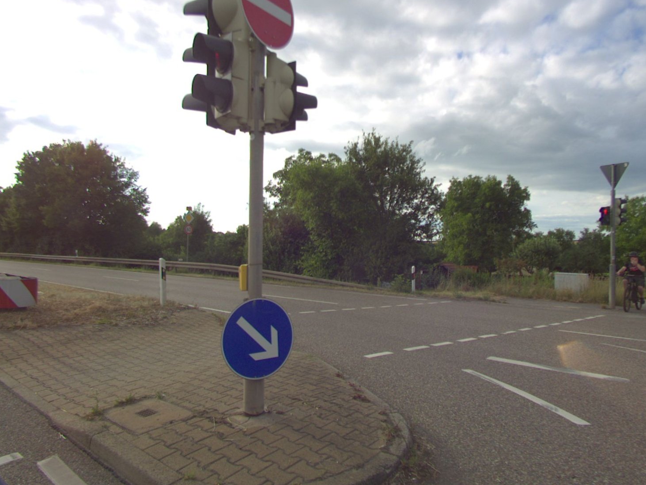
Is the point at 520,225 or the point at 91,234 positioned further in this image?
the point at 520,225

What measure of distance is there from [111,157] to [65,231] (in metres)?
8.73

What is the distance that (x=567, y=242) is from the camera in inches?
2375

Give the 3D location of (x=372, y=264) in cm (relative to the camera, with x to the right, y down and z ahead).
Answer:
(236, 102, 2113)

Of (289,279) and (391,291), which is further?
(289,279)

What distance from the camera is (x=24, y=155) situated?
45879 mm

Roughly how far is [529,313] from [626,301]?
10.3 ft

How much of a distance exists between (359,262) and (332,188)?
3.79 metres

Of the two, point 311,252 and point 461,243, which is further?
point 461,243

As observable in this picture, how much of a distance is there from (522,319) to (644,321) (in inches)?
127

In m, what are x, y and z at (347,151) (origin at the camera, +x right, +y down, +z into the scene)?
(1.18, -4.21, 21.05)

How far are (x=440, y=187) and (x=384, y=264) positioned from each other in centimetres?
421

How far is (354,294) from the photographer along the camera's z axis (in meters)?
17.0

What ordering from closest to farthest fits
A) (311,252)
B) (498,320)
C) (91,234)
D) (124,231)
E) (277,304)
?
(498,320), (277,304), (311,252), (91,234), (124,231)

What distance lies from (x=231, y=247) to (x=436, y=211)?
28.7 m

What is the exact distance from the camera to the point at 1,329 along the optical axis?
7.00 m

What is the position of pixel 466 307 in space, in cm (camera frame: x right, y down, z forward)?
(446, 194, 1367)

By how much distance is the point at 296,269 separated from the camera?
2459 centimetres

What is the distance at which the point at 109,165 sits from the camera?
4390cm

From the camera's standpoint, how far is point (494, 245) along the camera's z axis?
2117 inches

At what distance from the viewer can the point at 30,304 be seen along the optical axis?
832 cm

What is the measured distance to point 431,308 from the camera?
1277 cm

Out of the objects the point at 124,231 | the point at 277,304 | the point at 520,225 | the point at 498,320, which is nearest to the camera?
the point at 498,320
